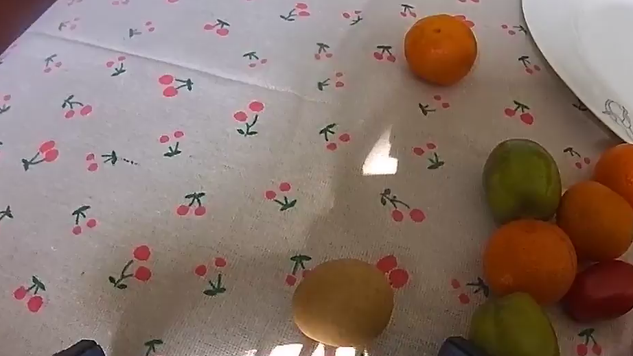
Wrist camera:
What's the distance from my viewpoint to the green mango at (511, 326)? Answer: about 0.134 m
Determine the physical width of the tan round fruit at (342, 304). Answer: about 0.030 m
What distance separates the orange at (530, 255) from the camera? Answer: about 0.145 m
